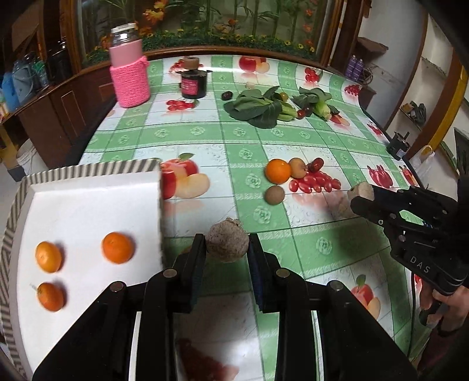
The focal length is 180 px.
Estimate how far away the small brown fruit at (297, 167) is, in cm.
23.1
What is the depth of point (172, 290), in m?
0.070
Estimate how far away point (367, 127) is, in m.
0.402
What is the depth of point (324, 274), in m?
0.160
